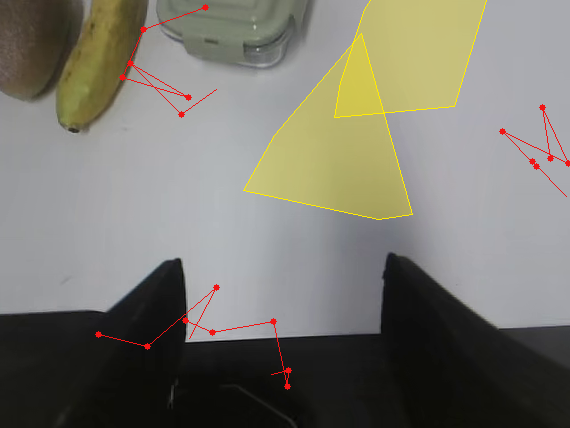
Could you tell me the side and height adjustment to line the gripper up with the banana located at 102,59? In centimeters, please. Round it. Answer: 13 cm left, 3 cm up
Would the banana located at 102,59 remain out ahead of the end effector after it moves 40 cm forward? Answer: no
